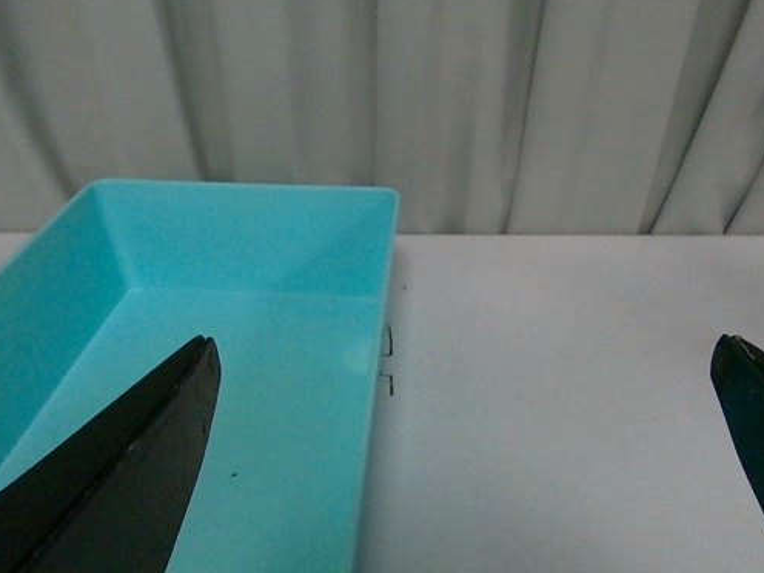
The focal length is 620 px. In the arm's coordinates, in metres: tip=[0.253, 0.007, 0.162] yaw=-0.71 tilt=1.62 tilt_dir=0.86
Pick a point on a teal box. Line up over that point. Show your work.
Teal box: pixel (384, 281)
Going straight down, the gripper lands: below the image
Error right in the image ≈ -0.015 m
Error up in the image ≈ 0.247 m
Image right, in the arm's axes = (cos(yaw), sin(yaw)) = (cos(-0.71), sin(-0.71)) = (0.758, -0.652)
Image up, in the arm's axes = (-sin(yaw), cos(yaw)) = (0.652, 0.758)
Move = error right × image right + error up × image up = -0.015 × (0.758, -0.652) + 0.247 × (0.652, 0.758) = (0.150, 0.197) m
New position = tip + move = (0.253, 0.007) + (0.150, 0.197) = (0.403, 0.204) m
Length of the move = √(0.150² + 0.197²) = 0.248 m
Lined up before the move (within 0.02 m)? 0.248 ≥ 0.02, so no
